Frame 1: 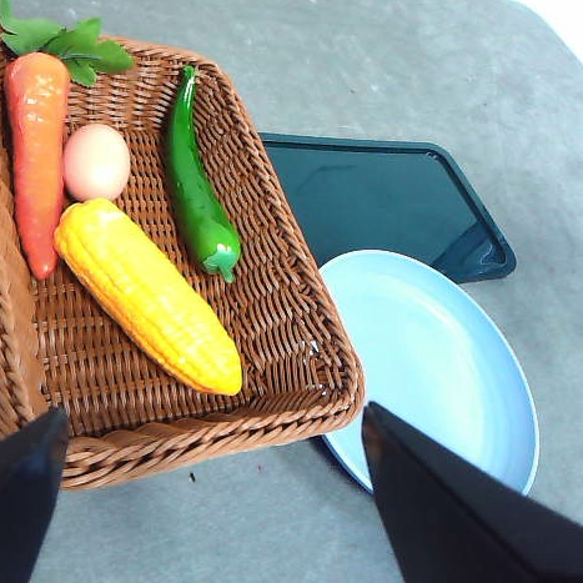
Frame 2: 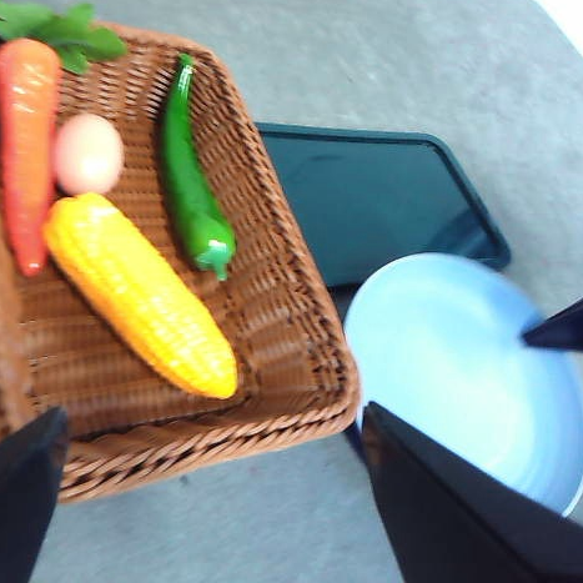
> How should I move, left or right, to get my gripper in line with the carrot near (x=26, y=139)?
left
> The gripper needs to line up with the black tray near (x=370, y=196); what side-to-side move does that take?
right by 13.8 cm
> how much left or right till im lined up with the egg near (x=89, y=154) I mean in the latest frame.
left by 7.8 cm
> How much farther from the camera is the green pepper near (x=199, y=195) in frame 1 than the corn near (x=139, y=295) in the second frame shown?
9.1 cm
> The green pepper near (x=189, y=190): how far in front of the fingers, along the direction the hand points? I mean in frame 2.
26.6 cm
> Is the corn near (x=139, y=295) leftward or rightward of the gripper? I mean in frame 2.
left
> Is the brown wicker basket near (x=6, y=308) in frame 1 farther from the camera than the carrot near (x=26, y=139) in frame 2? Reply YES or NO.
NO
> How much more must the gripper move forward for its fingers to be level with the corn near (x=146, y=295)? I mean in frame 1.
17.9 cm
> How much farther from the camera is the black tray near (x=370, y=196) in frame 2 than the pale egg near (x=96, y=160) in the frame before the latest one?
16.0 cm
